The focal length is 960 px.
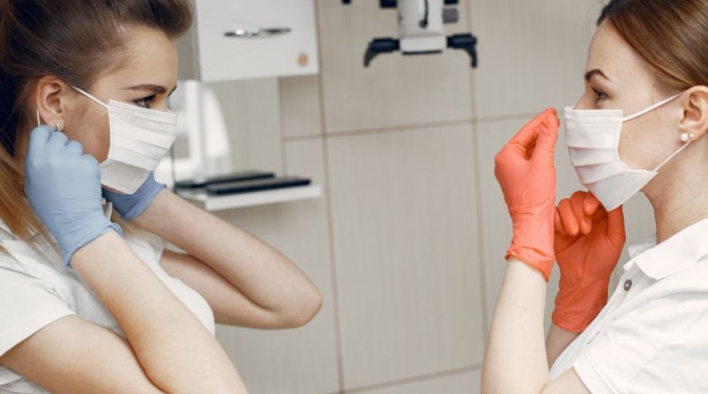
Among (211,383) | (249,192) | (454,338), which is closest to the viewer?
(211,383)

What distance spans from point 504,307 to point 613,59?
36 cm

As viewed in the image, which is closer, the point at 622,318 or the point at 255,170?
the point at 622,318

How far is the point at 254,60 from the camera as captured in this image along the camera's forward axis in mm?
1856

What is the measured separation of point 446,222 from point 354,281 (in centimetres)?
26

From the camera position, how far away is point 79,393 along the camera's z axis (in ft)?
3.62

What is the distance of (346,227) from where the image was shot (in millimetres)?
2104

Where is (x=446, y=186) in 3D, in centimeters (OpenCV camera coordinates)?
(21, -2, 219)

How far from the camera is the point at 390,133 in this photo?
6.97 feet

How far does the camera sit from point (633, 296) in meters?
1.21

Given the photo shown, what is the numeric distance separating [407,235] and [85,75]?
107cm

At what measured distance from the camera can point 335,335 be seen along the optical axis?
83.3 inches

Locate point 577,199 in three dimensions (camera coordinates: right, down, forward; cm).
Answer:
(33, 0, 140)

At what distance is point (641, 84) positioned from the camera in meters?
1.21

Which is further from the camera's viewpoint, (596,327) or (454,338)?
(454,338)

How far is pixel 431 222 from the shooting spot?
2.19 m

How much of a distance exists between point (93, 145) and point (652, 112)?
0.72m

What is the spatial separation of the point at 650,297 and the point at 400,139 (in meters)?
1.05

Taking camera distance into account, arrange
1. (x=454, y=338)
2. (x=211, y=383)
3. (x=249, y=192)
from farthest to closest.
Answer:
(x=454, y=338) > (x=249, y=192) > (x=211, y=383)

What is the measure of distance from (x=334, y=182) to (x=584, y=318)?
81cm

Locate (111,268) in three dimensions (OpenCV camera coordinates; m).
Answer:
(-0.29, 0.09, 1.15)

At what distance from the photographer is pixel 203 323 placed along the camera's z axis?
1309mm

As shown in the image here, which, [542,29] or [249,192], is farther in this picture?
[542,29]
